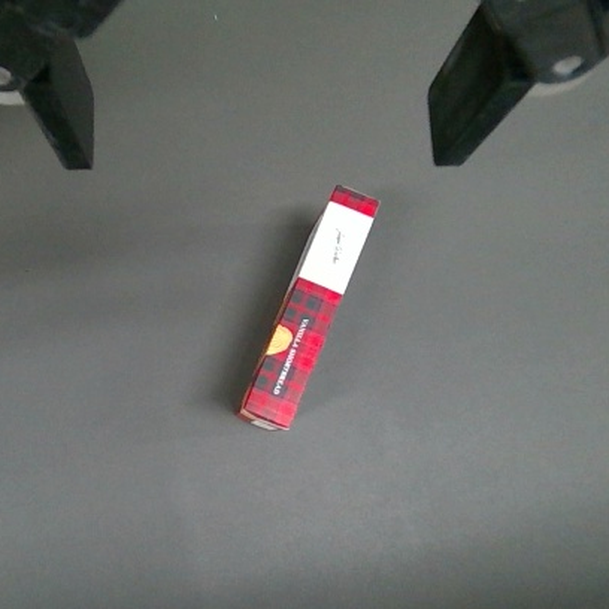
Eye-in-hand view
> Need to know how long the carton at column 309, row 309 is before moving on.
8.6 inches.
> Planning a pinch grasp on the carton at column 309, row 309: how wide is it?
1.7 inches.
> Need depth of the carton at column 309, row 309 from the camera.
18.8 inches.
